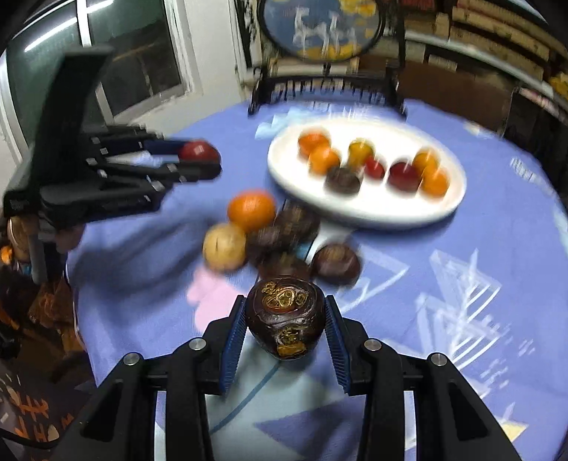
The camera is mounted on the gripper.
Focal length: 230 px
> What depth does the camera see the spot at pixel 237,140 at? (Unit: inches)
about 15.8 inches
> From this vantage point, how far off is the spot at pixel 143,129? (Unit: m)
about 0.176 meters
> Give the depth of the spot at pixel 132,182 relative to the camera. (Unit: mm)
about 115 millimeters
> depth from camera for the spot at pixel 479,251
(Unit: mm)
about 173 millimeters
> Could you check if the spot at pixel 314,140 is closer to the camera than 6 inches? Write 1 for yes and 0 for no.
0
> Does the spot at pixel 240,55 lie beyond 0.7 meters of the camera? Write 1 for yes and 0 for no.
1
